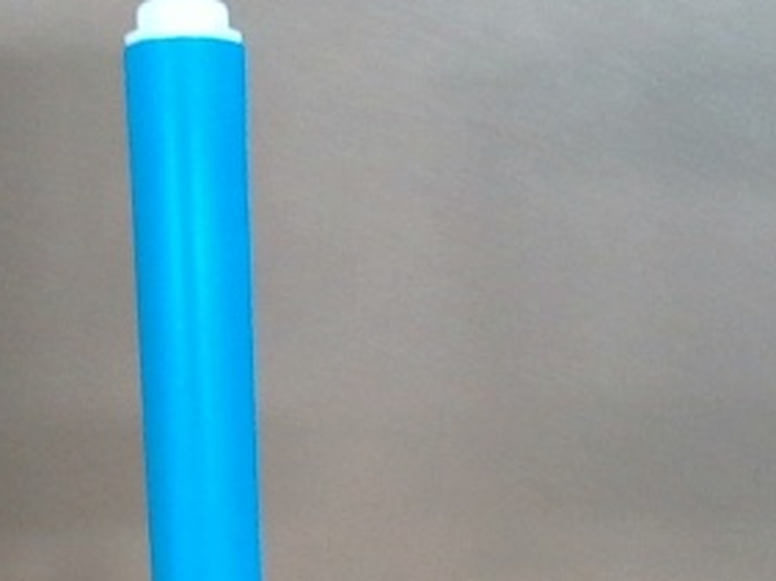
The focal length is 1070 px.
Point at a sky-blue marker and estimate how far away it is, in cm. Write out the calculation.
Position in the image: (185, 50)
Edges: (142, 367), (252, 361)
Span in pixels = √((252 - 142)² + (367 - 361)²) = 110 px
Actual span ≈ 1.4 cm
Depth = focal length · actual span / span in pixels = 1070 · 1.4 / 110 = 13.6 cm
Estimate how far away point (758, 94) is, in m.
0.264
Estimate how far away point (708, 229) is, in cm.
27.3
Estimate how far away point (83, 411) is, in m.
0.274
